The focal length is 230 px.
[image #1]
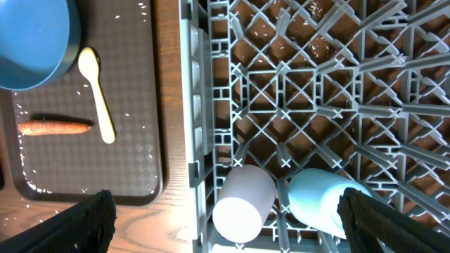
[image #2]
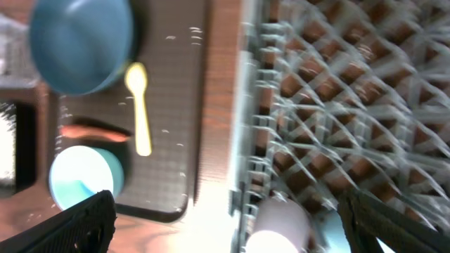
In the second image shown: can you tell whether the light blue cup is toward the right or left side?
left
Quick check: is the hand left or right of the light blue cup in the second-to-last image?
left
